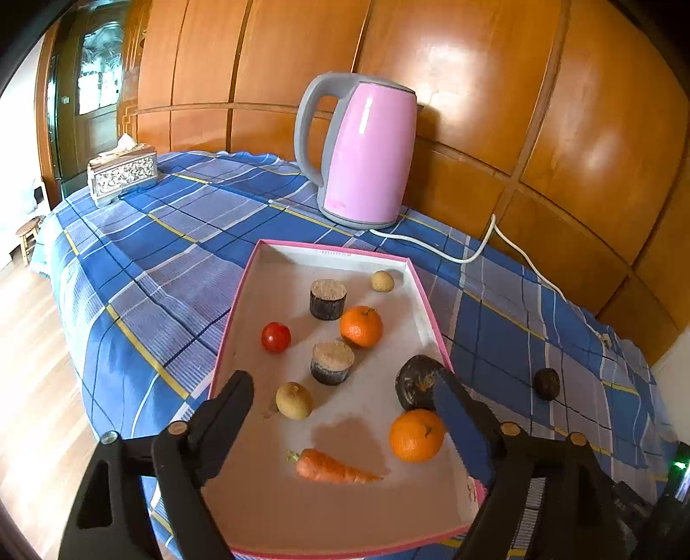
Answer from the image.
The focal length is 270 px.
- With only the camera's flash as light, would the pink kettle at pixel (360, 182) receive less flash light than the red tomato at pixel (276, 339)?
- Yes
- From the camera's view, which side of the red tomato at pixel (276, 339) should you push, left or right, to slide it toward the dark fruit at pixel (415, 378)?
- Left
